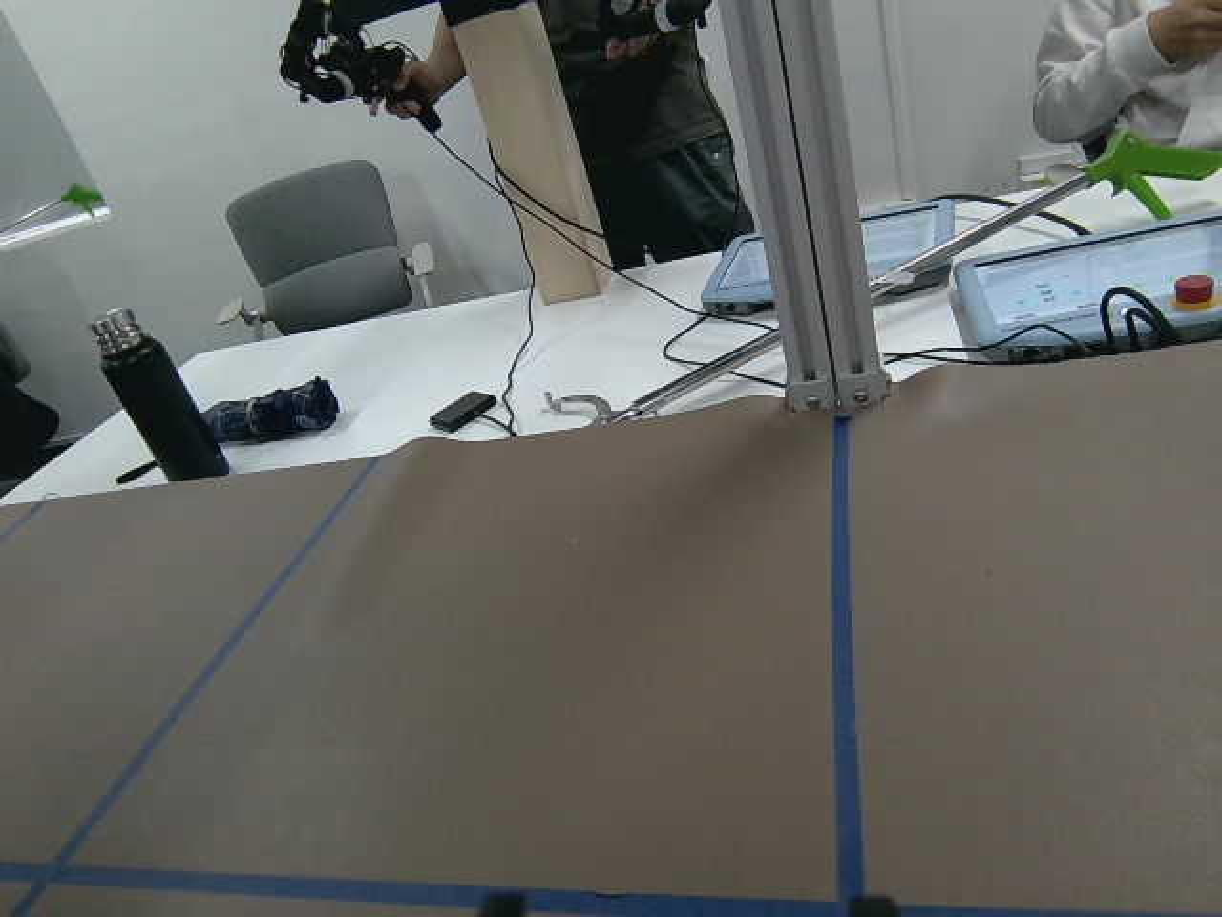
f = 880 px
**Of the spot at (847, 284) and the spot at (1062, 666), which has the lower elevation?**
spot at (1062, 666)

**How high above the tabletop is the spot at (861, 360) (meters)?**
0.037

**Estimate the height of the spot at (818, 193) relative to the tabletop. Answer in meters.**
0.156

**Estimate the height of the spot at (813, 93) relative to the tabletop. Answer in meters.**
0.215

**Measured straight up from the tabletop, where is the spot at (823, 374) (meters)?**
0.030

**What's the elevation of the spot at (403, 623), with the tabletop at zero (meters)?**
0.000

